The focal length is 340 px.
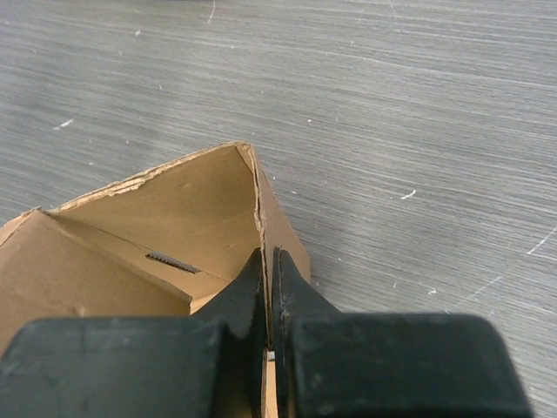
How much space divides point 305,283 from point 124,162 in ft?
0.907

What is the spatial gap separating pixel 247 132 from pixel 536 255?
23.6cm

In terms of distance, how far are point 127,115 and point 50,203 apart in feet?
0.373

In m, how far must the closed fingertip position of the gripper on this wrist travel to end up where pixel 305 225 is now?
0.125

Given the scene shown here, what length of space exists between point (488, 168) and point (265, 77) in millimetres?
198

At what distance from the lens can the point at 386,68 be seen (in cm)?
28.4

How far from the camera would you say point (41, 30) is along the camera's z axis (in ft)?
1.275

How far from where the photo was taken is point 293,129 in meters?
0.291

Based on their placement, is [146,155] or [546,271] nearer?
[546,271]

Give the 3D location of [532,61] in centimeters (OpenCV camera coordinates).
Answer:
(19.8, -11.6, 25.9)

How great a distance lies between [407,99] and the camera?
27.5cm

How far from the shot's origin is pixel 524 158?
24.5cm

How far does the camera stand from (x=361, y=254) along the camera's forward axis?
25.7 centimetres

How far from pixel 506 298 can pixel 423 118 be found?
0.470ft

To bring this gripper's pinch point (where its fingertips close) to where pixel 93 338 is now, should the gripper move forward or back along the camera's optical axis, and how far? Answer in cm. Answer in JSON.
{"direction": "back", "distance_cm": 11.6}

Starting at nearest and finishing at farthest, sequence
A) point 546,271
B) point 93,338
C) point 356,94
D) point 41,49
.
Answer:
point 93,338
point 546,271
point 356,94
point 41,49

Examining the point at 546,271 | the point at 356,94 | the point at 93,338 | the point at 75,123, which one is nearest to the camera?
the point at 93,338

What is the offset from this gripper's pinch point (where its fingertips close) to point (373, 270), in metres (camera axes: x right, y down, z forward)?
(0.076, 0.025, 0.103)

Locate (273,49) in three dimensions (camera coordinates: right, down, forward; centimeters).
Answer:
(0.0, -15.1, 31.3)

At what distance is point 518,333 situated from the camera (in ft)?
0.733

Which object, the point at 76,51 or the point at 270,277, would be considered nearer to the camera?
the point at 270,277

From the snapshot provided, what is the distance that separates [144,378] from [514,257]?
0.270m

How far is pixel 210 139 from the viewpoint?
307mm

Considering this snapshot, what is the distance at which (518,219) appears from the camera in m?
0.238

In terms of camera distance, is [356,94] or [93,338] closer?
[93,338]

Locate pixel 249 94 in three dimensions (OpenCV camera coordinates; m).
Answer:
(-0.022, -0.107, 0.308)

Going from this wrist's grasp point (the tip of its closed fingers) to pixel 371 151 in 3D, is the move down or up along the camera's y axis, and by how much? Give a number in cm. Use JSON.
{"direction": "up", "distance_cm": 6.7}
